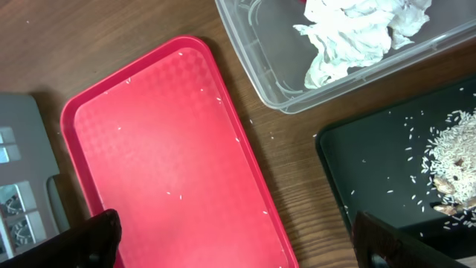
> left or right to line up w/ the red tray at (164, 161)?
Left
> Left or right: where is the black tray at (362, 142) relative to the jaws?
Right
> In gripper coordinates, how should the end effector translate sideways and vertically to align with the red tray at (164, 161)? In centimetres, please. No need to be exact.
12 cm to the left and 13 cm down
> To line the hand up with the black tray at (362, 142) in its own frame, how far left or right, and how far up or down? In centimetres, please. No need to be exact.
17 cm to the right and 7 cm down
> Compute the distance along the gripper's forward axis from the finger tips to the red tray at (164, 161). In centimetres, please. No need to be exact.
26 cm
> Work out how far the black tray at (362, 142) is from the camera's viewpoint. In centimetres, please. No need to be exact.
32 cm
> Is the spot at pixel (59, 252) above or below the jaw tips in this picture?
Below
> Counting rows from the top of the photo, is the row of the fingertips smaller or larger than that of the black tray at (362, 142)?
Larger
